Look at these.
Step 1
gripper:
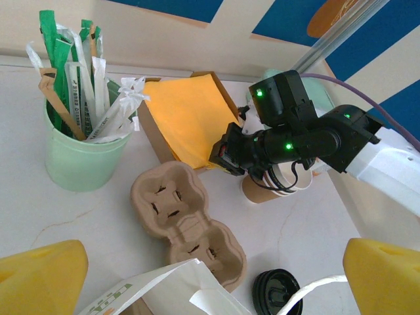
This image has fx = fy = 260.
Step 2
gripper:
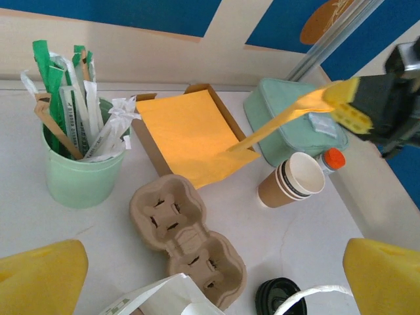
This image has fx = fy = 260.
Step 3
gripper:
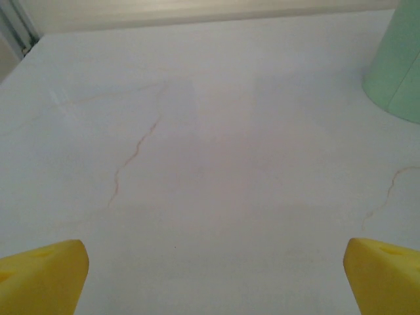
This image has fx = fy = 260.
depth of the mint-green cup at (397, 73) ~8.6 inches
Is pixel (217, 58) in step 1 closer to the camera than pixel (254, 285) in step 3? No
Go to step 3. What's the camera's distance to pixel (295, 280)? ~6.0 inches
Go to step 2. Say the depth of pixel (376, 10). ~25.9 inches
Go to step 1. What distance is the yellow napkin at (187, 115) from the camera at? ~21.0 inches
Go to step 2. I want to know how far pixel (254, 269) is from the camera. ~19.6 inches
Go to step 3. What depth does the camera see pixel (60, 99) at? ~11.2 inches
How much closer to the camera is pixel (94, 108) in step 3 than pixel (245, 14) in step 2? 11.7 inches
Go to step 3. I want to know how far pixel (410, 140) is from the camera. ~8.5 inches
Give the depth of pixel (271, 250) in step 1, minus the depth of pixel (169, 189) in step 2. 3.9 inches
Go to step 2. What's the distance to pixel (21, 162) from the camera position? ~16.1 inches
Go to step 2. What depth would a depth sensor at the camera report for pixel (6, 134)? ~16.5 inches
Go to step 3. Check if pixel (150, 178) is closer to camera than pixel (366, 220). No
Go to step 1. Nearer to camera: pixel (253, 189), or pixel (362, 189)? Pixel (253, 189)
